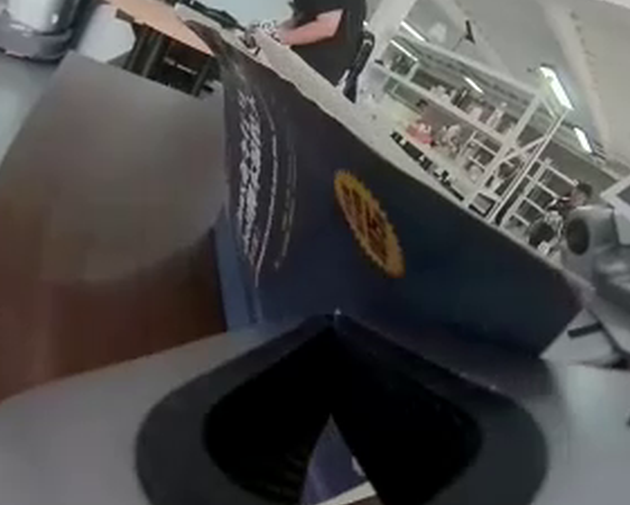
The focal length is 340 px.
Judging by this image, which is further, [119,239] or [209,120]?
[209,120]

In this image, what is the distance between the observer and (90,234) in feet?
0.809

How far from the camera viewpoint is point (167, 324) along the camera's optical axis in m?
0.236

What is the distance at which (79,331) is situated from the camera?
19.4 cm

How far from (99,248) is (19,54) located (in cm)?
238.3

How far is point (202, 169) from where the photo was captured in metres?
0.407

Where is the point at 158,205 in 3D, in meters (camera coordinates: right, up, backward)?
(-0.153, 0.040, -0.315)

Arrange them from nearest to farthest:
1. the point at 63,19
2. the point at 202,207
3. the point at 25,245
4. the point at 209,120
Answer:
1. the point at 25,245
2. the point at 202,207
3. the point at 209,120
4. the point at 63,19

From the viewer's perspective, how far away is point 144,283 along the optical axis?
0.248m

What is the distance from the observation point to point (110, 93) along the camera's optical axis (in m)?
0.404

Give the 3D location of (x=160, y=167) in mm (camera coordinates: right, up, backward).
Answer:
(-178, 90, -361)

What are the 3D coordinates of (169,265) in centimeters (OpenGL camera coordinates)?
(-11.9, -1.5, -27.5)

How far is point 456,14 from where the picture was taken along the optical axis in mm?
3578

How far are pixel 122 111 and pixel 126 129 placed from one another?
0.049 m

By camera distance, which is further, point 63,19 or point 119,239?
point 63,19

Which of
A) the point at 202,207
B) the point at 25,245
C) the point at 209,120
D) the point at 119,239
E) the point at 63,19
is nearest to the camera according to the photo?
the point at 25,245

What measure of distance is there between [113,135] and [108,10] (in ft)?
6.670

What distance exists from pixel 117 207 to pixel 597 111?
17.532 feet

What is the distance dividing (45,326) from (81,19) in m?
2.550

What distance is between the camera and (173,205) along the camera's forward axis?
0.330m

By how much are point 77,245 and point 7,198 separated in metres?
0.070

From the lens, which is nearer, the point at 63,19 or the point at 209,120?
the point at 209,120

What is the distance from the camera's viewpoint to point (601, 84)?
2939 mm
